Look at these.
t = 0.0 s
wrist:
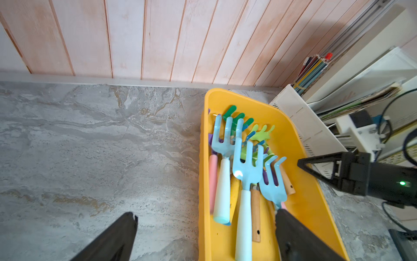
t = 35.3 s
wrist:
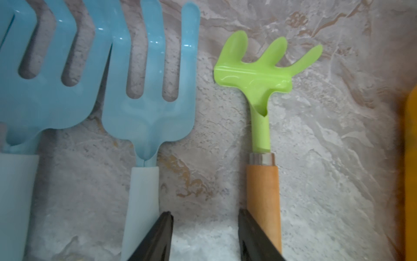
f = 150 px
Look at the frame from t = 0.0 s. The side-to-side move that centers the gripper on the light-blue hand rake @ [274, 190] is 13.7 cm right.
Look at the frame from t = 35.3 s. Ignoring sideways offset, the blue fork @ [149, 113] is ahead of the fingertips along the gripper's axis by 3.8 cm.
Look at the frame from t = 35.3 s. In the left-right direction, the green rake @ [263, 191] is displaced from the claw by 4.0 cm right.
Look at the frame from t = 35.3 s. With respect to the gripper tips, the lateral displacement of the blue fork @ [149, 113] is 4.1 cm left.
